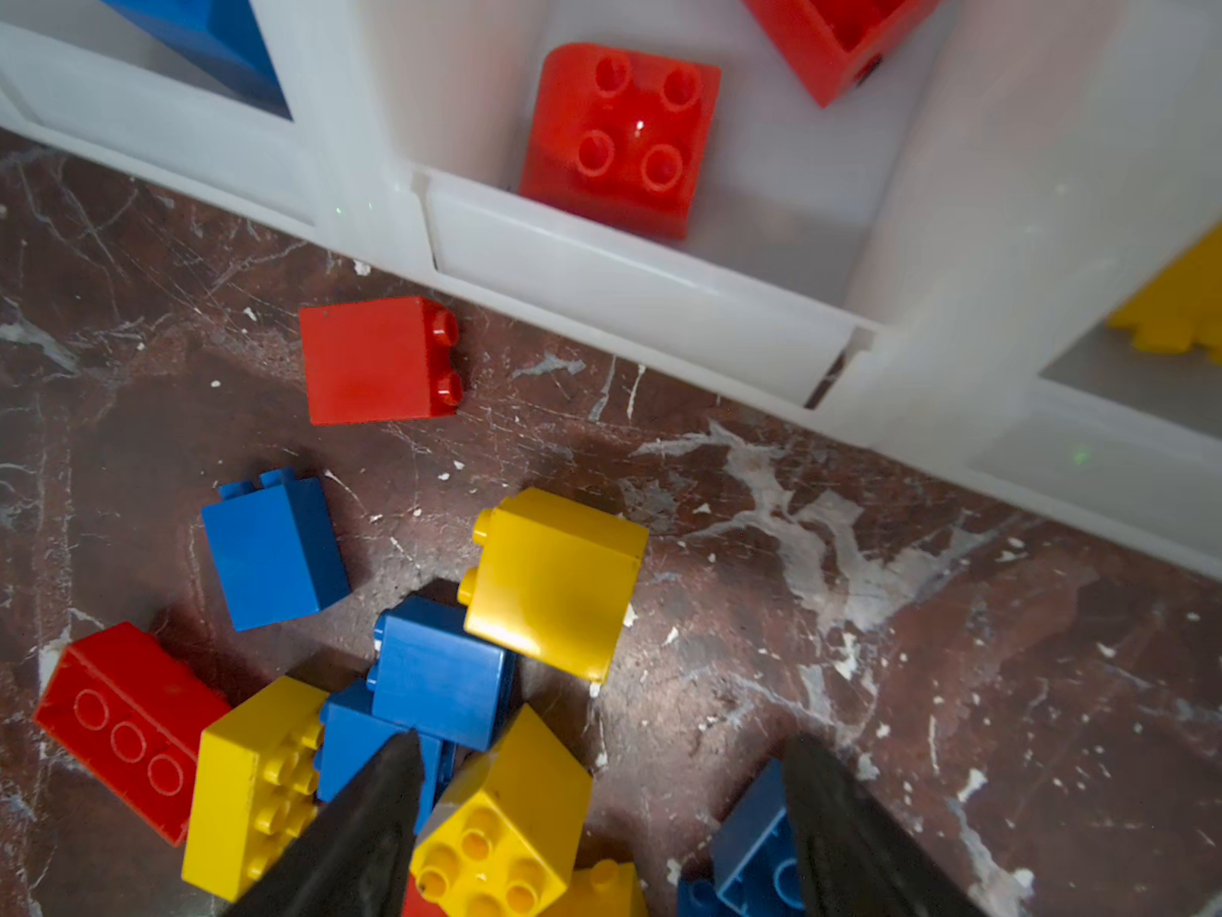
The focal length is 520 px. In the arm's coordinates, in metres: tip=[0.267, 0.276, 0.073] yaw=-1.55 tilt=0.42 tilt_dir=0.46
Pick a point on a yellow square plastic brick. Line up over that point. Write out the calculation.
Yellow square plastic brick: at (551, 587)
Where the gripper would land: (617, 666)
Offset right in the image ~ -0.017 m
Offset up in the image ~ 0.018 m
Image right, in the arm's axes = (cos(yaw), sin(yaw)) = (cos(-1.55), sin(-1.55)) = (0.021, -1.000)
Image up, in the arm's axes = (-sin(yaw), cos(yaw)) = (1.000, 0.021)
Move = offset right * image right + offset up * image up = -0.017 * (0.021, -1.000) + 0.018 * (1.000, 0.021) = (0.018, 0.017) m
New position = tip + move = (0.267, 0.276) + (0.018, 0.017) = (0.285, 0.293) m
Distance to move = sqrt(0.018**2 + 0.017**2) = 0.025 m
Lined up before moving (within 0.02 m)? 0.025 >= 0.02, so no
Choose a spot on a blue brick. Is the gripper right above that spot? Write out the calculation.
Blue brick: at (271, 533)
Where the gripper would land: (617, 666)
Offset right in the image ~ -0.109 m
Offset up in the image ~ 0.024 m
Image right, in the arm's axes = (cos(yaw), sin(yaw)) = (cos(-1.55), sin(-1.55)) = (0.021, -1.000)
Image up, in the arm's axes = (-sin(yaw), cos(yaw)) = (1.000, 0.021)
Move = offset right * image right + offset up * image up = -0.109 * (0.021, -1.000) + 0.024 * (1.000, 0.021) = (0.022, 0.110) m
New position = tip + move = (0.267, 0.276) + (0.022, 0.110) = (0.289, 0.386) m
Distance to move = sqrt(0.022**2 + 0.110**2) = 0.112 m
Lined up (within 0.02 m)? 0.112 >= 0.02, so no
